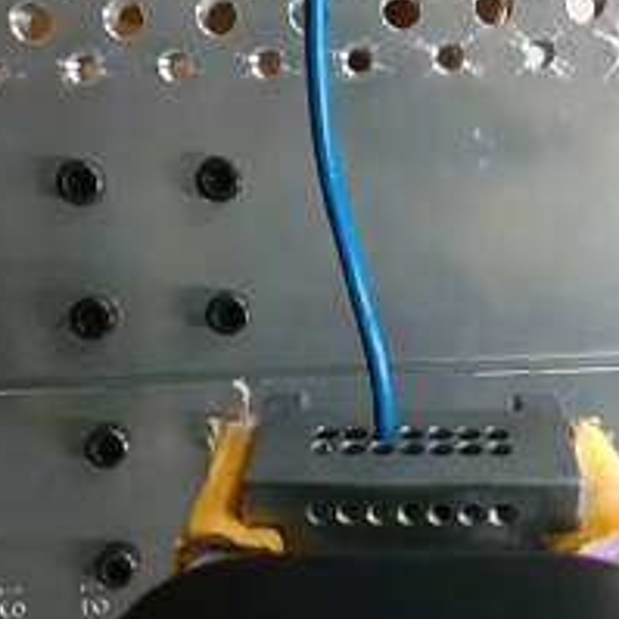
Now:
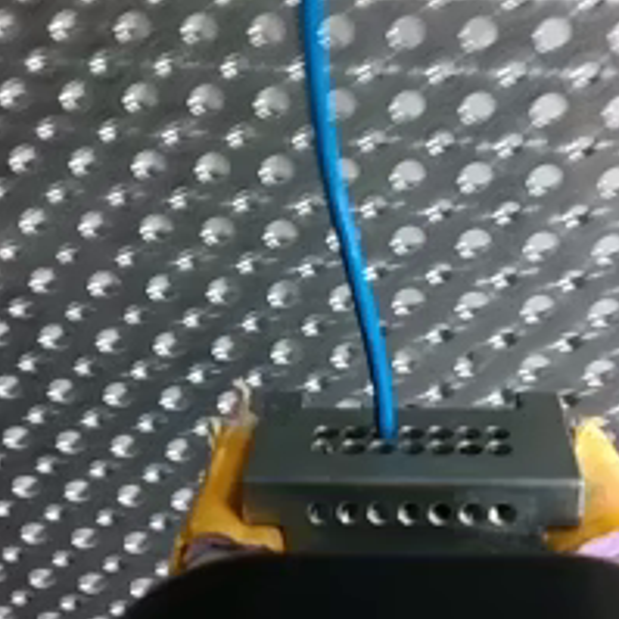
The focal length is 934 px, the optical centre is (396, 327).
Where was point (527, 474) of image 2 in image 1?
moved
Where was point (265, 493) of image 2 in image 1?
on the gripper
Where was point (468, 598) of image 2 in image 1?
on the gripper
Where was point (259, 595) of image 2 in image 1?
on the gripper
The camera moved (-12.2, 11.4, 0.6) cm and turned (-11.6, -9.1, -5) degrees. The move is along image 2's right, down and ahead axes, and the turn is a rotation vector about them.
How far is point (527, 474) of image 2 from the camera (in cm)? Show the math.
Same point in image 1: it moved, so can't triangulate
Depth by eye ≈ 11.3 cm
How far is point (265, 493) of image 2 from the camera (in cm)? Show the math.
Same point in image 1: it moves with the camera, so can't triangulate
Depth by eye ≈ 11.3 cm
